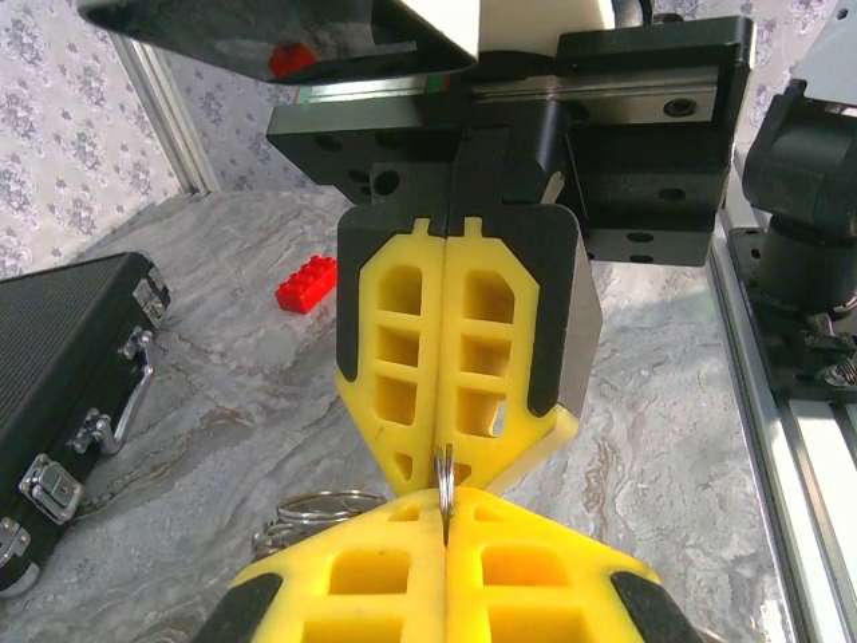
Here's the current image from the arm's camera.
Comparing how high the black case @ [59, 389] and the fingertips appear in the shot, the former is higher.
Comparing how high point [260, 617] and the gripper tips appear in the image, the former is lower.
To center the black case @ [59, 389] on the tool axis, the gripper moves 25.4 centimeters left and 11.8 centimeters down.
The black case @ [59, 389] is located 35.7 centimeters from the end effector's fingertips.
